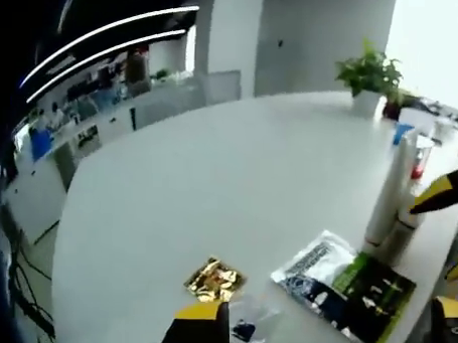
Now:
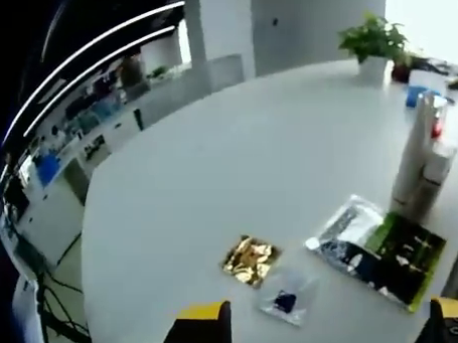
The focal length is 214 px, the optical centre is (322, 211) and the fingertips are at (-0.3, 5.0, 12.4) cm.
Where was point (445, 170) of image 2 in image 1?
[421, 214]
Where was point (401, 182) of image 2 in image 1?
[375, 223]
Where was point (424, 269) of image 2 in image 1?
[390, 312]
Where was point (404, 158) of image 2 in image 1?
[379, 199]
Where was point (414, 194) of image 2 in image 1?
[388, 236]
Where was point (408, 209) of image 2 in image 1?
[380, 251]
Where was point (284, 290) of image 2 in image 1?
[244, 319]
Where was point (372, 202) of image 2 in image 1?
[345, 240]
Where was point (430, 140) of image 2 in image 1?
[409, 181]
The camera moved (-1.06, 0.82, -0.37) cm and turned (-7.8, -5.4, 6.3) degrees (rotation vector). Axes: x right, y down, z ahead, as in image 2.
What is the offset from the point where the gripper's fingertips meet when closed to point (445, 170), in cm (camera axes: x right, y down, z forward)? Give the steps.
In image 1: (421, 214)
Lens distortion: too large to triangulate
Depth by eye ≈ 21.7 cm
Right of the camera ≈ 14.3 cm
Down from the camera ≈ -4.8 cm
From the fingertips = (right, down, depth) - fingertips = (14.3, -4.8, 21.7) - (-0.3, 5.0, 12.4) = (14.6, -9.8, 9.3) cm
Would the fingertips close on that exact spot? no
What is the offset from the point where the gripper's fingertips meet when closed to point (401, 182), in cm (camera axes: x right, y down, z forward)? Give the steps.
In image 1: (375, 223)
Lens distortion: small
Corrected for the turn = (375, 223) rotated by (7.8, 5.4, -6.3) degrees = (397, 187)
Shift in y = 187 - 182 = 5 px, too small to triangulate
Depth by eye ≈ 25.7 cm
Right of the camera ≈ 9.9 cm
Down from the camera ≈ -3.7 cm
From the fingertips = (right, down, depth) - fingertips = (9.9, -3.7, 25.7) - (-0.3, 5.0, 12.4) = (10.2, -8.7, 13.3) cm
Would the fingertips close on that exact spot? no
